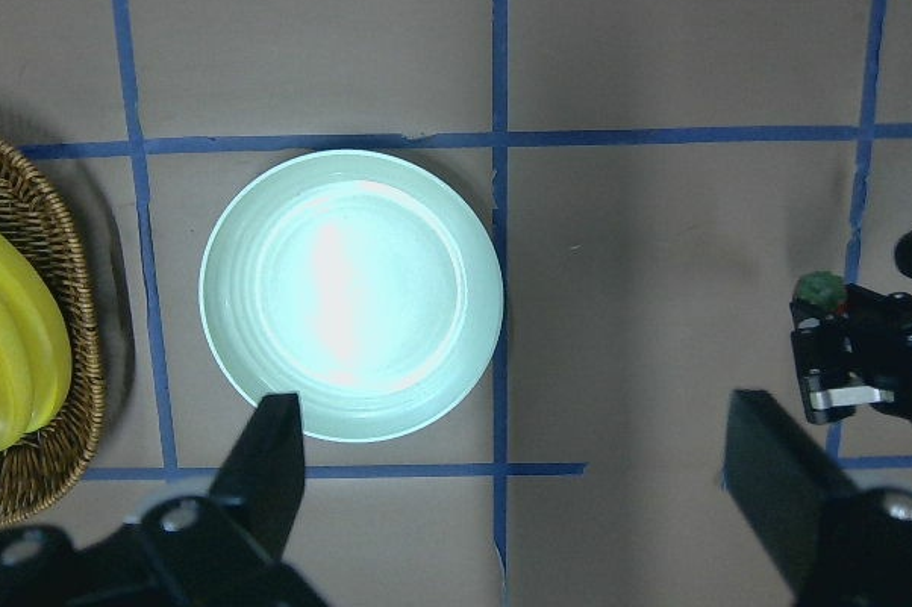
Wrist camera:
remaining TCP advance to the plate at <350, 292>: 31.3 centimeters
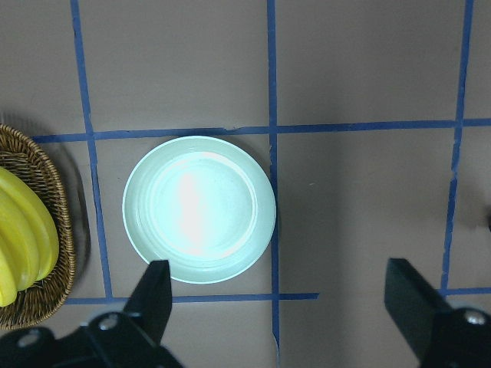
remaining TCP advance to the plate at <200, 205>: 31.4 centimeters
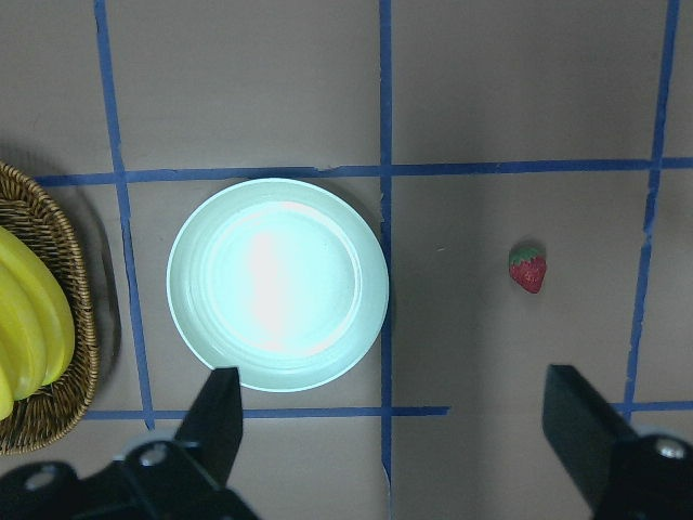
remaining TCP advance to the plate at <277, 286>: 30.5 centimeters
